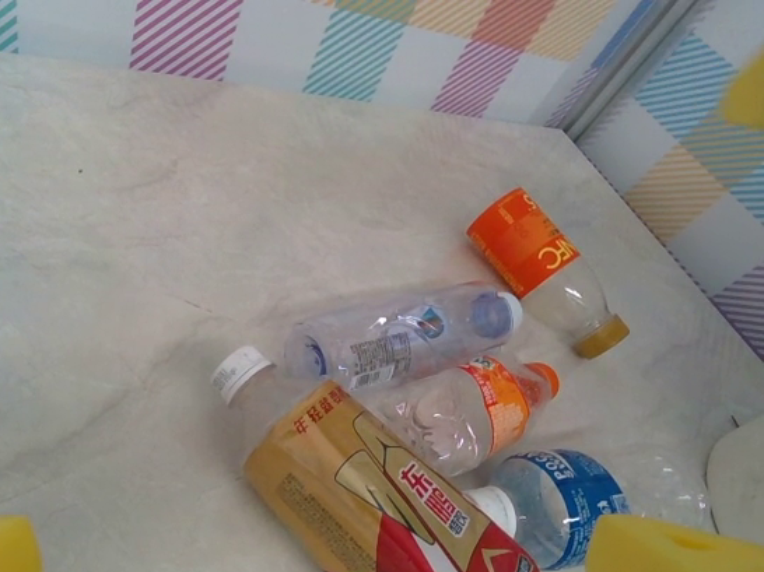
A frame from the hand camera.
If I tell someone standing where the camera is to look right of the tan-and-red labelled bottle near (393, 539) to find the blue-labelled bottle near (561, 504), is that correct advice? Yes.
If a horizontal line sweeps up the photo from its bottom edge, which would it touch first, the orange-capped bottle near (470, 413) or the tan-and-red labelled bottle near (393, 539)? The tan-and-red labelled bottle.
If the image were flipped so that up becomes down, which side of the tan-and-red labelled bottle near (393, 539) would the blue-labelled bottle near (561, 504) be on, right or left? Right.
